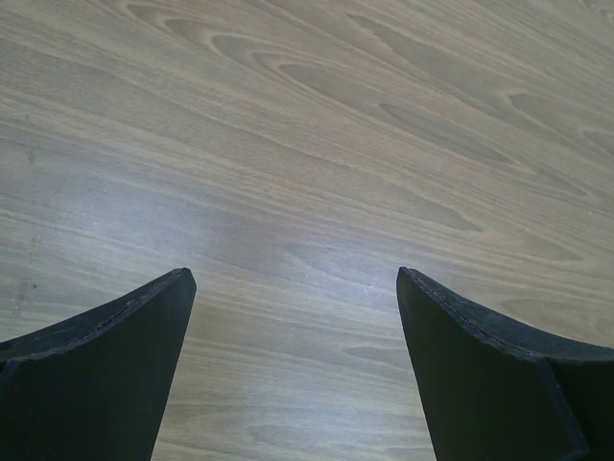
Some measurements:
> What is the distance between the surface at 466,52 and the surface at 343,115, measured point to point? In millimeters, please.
163 mm.
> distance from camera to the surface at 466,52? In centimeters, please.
37.7 cm.
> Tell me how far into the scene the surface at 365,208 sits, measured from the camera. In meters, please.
0.319 m.
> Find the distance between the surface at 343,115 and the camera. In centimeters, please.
32.3 cm.
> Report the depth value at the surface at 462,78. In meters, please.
0.372 m.
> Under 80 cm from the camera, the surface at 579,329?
Yes.
